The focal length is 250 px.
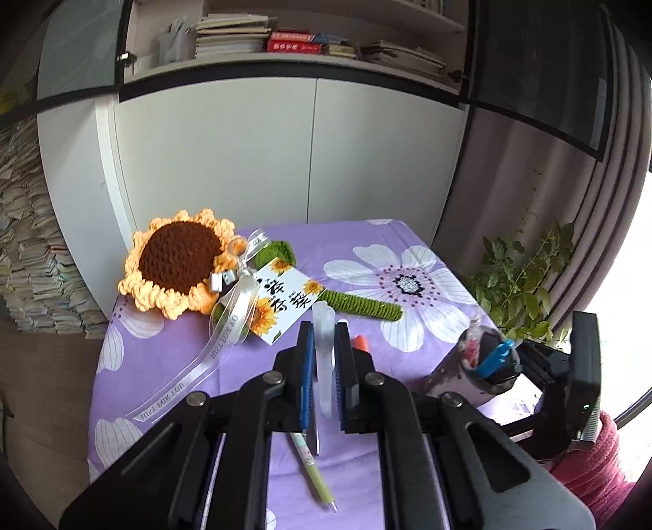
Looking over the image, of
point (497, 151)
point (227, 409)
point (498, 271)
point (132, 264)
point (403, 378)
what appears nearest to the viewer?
point (227, 409)

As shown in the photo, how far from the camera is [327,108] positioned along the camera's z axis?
0.540 m

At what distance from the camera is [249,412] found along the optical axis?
0.061 m

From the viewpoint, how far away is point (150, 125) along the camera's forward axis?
411 millimetres

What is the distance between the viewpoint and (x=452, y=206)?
0.880 m

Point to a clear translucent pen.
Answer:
(324, 350)

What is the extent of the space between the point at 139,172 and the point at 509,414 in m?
0.862

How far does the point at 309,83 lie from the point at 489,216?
27.69 inches

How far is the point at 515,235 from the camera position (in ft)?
1.658

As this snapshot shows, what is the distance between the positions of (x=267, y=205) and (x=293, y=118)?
0.811 ft

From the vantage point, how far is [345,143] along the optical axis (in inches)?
24.39

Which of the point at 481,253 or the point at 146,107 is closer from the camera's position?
the point at 146,107

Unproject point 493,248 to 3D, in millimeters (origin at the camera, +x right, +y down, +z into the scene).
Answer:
(397, -43, 501)

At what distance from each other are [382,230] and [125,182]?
25.99 inches

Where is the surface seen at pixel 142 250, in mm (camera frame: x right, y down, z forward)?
(-284, -24, 306)

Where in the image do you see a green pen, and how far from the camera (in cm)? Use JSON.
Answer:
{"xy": [313, 469], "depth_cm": 17.0}

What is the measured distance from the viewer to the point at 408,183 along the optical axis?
2.509 feet

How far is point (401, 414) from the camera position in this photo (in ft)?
0.203

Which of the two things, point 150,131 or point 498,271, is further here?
point 498,271
